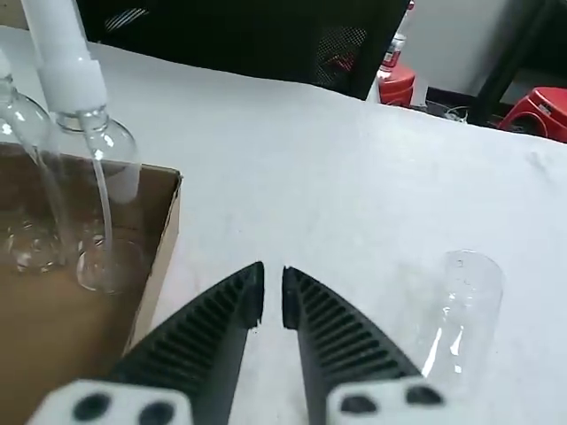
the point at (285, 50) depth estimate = 55.7 centimetres.
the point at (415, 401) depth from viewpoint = 7.5 centimetres.
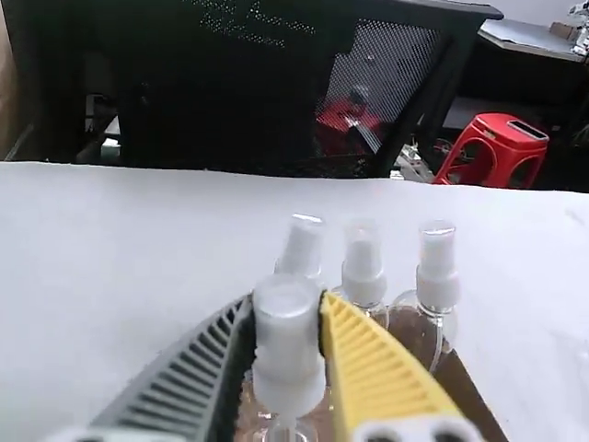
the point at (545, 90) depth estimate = 195.8 centimetres.
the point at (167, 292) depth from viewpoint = 32.9 centimetres.
